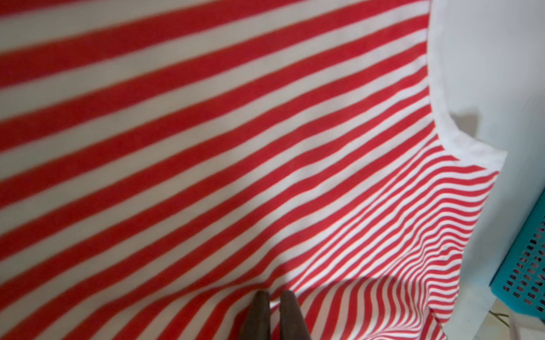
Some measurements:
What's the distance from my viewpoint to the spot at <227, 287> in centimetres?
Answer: 9.0
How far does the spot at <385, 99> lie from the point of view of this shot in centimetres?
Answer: 9.5
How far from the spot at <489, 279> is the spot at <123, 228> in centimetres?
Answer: 54.3
